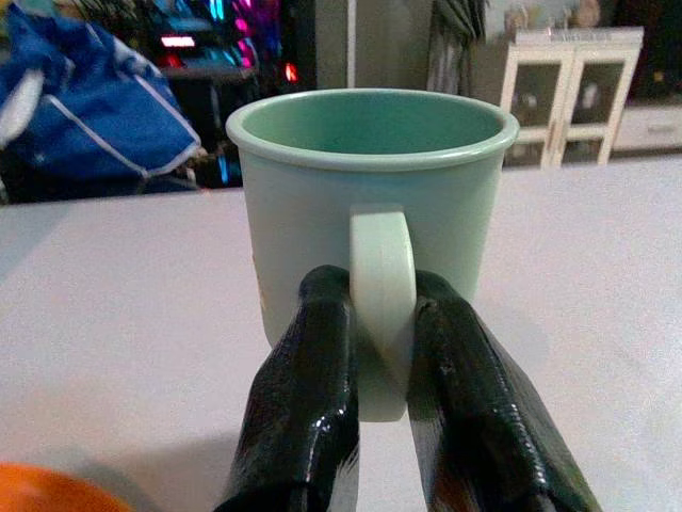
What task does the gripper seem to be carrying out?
Grasping a mug by its handle
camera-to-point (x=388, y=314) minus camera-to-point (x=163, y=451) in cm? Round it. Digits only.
-13
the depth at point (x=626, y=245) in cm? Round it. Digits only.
40
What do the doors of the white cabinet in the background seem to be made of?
White frames with glass panes
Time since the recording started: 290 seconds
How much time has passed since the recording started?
290 seconds have passed since the recording started.
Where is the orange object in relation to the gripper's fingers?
The orange object is to the left of the gripper's fingers.
